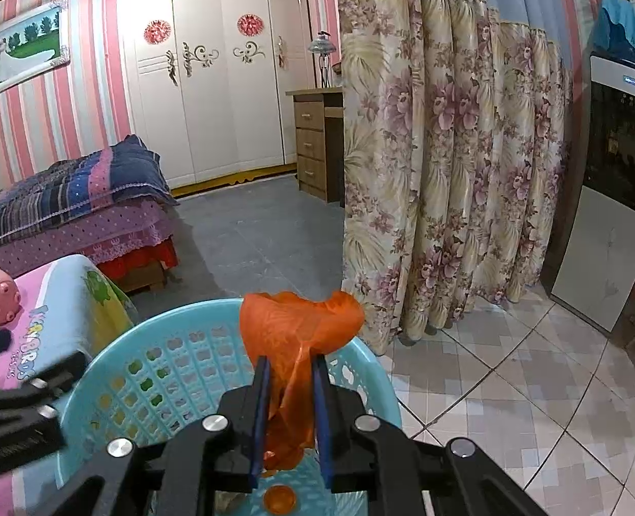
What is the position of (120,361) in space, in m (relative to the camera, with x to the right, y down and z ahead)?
(-0.176, 0.091, 0.230)

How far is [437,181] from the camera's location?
25.20 inches

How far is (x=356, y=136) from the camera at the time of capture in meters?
0.583

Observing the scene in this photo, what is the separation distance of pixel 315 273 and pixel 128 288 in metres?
0.780

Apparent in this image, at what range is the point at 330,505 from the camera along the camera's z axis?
29.3 centimetres

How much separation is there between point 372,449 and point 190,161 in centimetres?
258.7

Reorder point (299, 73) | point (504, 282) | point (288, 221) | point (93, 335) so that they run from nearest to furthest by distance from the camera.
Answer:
point (93, 335) < point (504, 282) < point (288, 221) < point (299, 73)

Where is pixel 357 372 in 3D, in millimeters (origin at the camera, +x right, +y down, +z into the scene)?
(31, 86, 224)

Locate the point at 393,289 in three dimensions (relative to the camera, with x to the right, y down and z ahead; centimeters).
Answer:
(17.5, 7.0, 70.8)

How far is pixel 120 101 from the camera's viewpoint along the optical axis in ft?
7.301

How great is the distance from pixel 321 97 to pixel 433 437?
1800 mm

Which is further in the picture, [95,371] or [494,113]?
[494,113]

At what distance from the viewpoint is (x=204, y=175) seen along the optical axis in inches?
94.60

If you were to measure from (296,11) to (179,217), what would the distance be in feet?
6.936

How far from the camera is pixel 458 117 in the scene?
0.598 meters

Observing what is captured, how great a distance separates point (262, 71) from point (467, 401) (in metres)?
2.640

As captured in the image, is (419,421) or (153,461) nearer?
(153,461)

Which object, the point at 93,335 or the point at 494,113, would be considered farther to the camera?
the point at 494,113

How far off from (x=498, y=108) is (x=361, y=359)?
0.745m

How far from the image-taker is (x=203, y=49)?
195.8 centimetres

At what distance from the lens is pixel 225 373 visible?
305 mm

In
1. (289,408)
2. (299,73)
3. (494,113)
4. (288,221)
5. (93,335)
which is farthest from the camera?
(299,73)

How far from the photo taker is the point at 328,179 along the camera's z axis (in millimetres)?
1983
